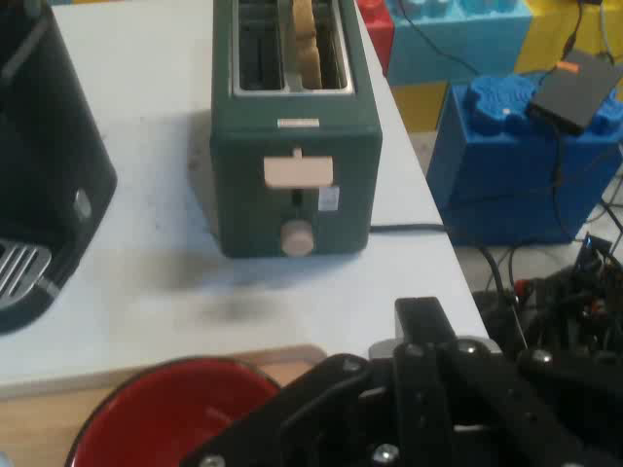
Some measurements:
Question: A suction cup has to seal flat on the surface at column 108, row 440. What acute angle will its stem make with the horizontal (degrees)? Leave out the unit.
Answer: 35

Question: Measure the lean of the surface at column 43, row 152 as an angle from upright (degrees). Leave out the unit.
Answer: 2

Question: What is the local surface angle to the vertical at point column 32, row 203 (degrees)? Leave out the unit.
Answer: 1

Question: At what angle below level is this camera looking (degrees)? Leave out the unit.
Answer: 52

